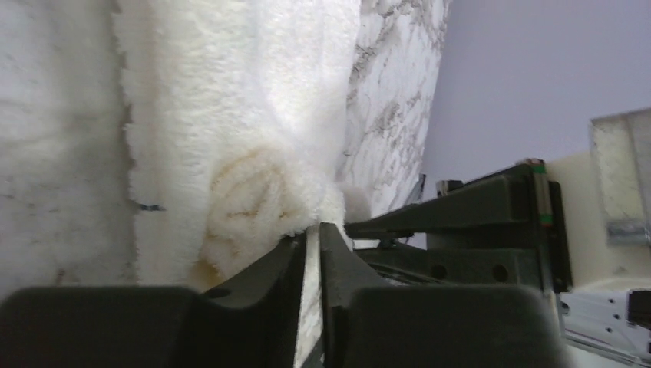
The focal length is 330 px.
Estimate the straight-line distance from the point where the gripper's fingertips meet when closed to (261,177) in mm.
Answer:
38

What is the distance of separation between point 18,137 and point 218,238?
0.207ft

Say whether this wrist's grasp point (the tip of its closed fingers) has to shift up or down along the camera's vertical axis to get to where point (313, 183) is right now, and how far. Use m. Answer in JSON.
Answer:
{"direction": "up", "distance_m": 0.020}

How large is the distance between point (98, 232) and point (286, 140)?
0.244 ft

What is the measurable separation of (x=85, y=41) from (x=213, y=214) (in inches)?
2.44

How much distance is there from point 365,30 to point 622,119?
0.196 metres

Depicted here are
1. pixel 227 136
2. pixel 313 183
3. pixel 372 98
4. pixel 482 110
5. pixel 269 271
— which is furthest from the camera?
pixel 482 110

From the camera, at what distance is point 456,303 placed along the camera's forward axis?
1.29 inches

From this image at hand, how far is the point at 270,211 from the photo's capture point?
0.412 ft

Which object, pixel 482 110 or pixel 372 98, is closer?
pixel 372 98

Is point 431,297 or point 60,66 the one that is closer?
point 431,297

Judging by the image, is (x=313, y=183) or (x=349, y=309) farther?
(x=313, y=183)

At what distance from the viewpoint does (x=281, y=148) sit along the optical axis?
0.134 m

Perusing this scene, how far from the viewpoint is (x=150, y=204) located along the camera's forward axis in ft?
0.354

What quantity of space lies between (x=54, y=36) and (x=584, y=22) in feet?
2.410

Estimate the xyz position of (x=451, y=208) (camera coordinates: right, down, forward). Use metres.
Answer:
(0.063, 0.011, 0.170)

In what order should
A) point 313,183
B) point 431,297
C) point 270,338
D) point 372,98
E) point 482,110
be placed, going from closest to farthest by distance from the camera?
point 431,297
point 270,338
point 313,183
point 372,98
point 482,110

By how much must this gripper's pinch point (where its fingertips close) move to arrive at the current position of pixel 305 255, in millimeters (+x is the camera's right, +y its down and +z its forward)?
(-3, 13, 4)

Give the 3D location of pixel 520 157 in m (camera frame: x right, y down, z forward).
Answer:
(0.399, -0.064, 0.685)

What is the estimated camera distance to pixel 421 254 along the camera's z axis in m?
0.179

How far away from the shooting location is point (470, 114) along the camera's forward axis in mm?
693

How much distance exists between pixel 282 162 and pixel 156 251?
54 mm

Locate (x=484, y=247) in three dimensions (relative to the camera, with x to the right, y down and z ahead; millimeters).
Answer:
(79, 30, 166)

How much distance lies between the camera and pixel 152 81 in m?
0.094

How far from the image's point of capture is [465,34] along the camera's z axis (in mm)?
637

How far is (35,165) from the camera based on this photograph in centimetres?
8.2

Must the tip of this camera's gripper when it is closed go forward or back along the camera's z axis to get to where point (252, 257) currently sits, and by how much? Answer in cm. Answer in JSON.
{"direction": "back", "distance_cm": 2.4}
